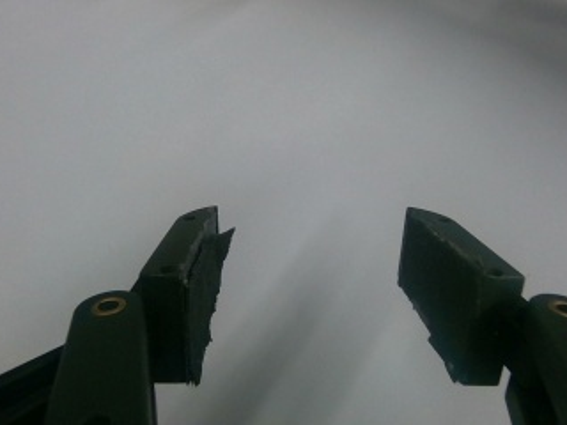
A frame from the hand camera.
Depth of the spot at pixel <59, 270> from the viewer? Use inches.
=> 6.1 in
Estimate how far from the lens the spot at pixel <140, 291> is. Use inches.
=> 2.9 in
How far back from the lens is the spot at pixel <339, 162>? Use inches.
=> 8.0 in
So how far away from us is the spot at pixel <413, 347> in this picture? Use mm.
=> 155 mm
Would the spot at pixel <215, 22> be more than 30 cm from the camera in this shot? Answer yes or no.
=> No
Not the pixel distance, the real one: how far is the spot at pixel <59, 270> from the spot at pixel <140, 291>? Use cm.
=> 10.5 cm
